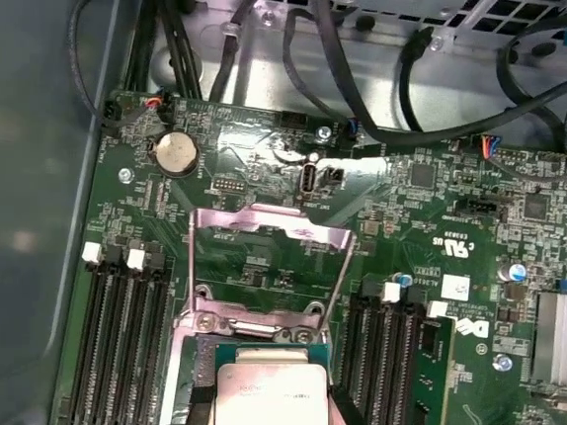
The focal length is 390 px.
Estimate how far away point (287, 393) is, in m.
0.149
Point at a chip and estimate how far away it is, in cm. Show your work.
Position in the image: (537, 203)
Opposite edges: (534, 218), (537, 194)
Span in the image = √((537 - 534)² + (218 - 194)²) = 24 px
Actual span ≈ 1.2 cm
Depth = focal length · actual span / span in the image = 390 · 1.2 / 24 = 19.5 cm
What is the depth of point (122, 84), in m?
0.212
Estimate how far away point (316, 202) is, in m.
0.194
